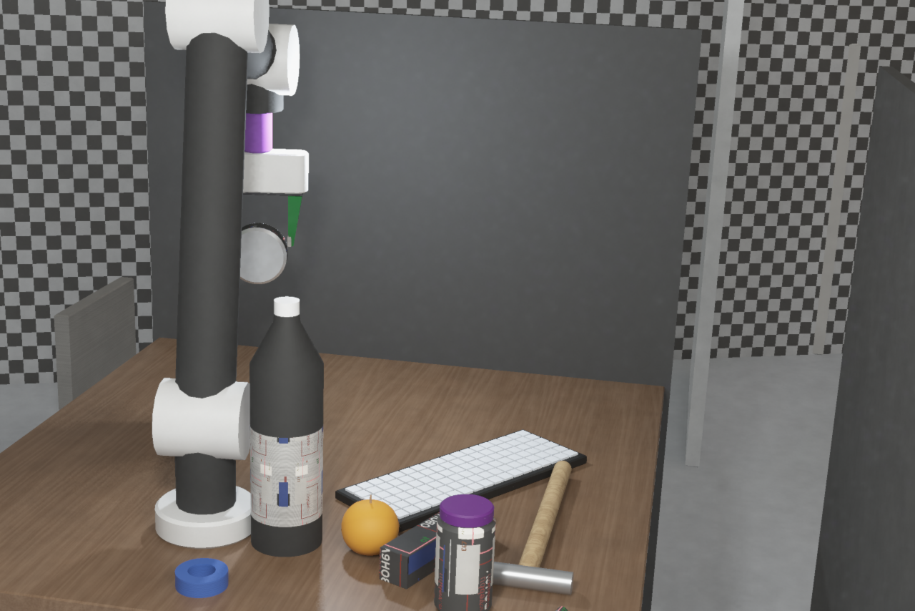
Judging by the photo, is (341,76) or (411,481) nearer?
(411,481)

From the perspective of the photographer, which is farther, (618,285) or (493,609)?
(618,285)

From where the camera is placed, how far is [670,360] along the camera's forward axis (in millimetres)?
2203

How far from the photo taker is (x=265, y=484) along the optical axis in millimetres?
1551

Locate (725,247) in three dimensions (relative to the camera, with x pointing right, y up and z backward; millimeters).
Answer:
(869, 189, -4205)

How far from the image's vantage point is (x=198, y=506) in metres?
1.593

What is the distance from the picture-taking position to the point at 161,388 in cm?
157.3

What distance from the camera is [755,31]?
13.186 feet

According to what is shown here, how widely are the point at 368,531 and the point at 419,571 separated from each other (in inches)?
3.14

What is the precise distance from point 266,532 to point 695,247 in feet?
9.306

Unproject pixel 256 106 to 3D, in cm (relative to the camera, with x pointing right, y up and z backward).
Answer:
(-27.6, 27.3, -178.0)

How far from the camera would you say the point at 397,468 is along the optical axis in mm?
1839

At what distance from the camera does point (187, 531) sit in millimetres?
1574

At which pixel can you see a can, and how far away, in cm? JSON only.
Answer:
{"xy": [261, 253], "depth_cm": 186.6}

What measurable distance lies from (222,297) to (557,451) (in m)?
0.576

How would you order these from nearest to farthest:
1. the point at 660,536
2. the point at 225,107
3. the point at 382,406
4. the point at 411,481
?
the point at 225,107 < the point at 411,481 < the point at 382,406 < the point at 660,536

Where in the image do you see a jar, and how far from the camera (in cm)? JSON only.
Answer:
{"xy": [465, 554], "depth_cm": 141.8}

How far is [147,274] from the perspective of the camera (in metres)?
3.823

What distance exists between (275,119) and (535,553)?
0.990 metres
